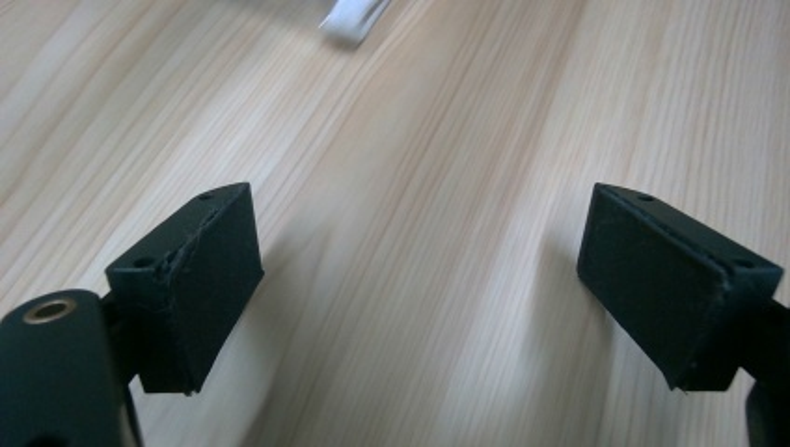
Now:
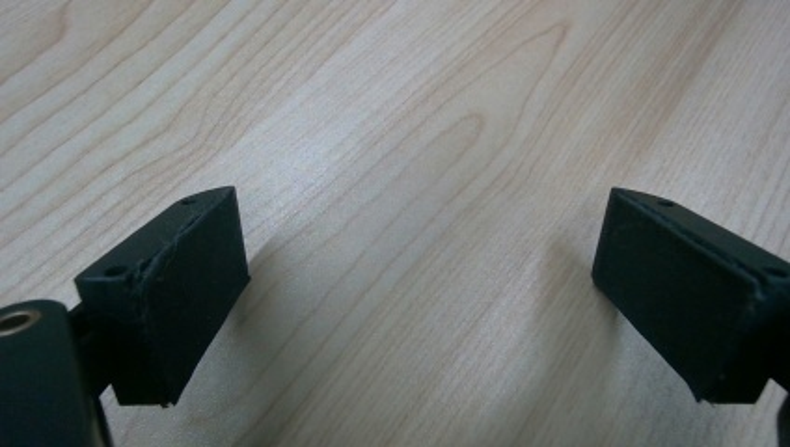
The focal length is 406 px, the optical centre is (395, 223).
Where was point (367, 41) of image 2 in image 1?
hidden
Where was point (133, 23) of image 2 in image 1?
out of view
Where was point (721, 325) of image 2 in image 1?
on the gripper
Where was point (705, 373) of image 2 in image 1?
on the gripper
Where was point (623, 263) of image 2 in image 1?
on the gripper
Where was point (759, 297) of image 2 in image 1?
on the gripper
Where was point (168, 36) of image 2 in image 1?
out of view
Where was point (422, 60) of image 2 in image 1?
hidden
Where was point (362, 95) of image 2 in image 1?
hidden
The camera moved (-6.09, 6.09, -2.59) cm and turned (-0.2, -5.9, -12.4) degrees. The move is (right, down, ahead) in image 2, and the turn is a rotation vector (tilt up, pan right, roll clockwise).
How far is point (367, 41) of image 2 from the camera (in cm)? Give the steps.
In image 1: hidden, so can't triangulate
Depth by eye ≈ 12.5 cm
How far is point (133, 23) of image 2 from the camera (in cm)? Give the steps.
In image 1: out of view, so can't triangulate
Depth by eye ≈ 12.6 cm
